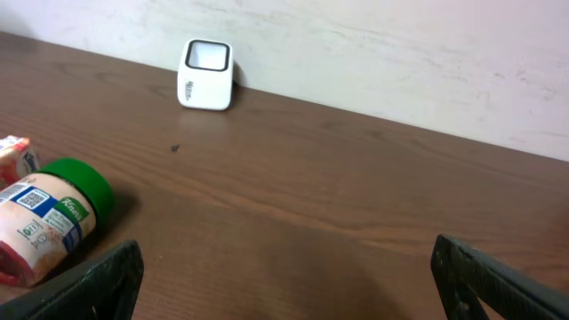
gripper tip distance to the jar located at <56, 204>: 20.2 centimetres
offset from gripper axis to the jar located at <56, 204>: left 16.7 centimetres and down 4.6 centimetres
